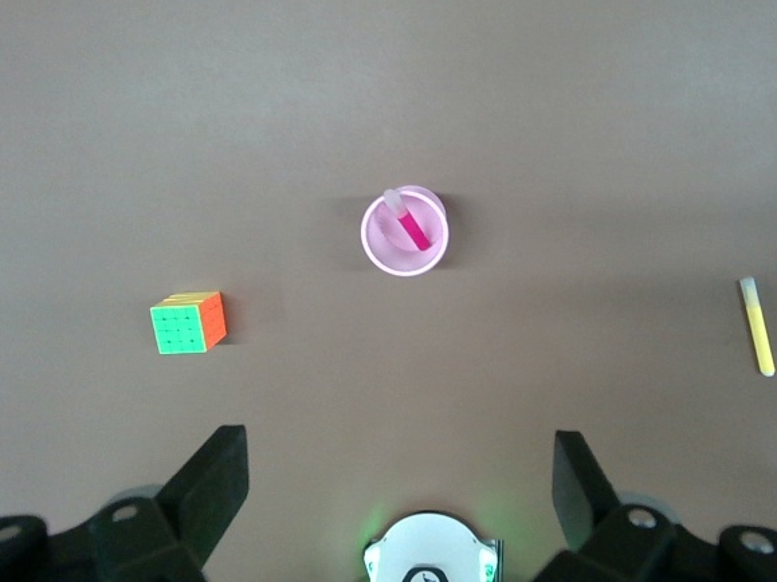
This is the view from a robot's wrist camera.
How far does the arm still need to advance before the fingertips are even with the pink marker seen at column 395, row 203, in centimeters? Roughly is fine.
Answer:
39 centimeters
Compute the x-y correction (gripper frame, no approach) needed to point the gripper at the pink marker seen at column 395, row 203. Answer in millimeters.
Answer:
left 30 millimeters, up 94 millimeters
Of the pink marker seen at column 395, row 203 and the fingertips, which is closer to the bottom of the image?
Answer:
the fingertips
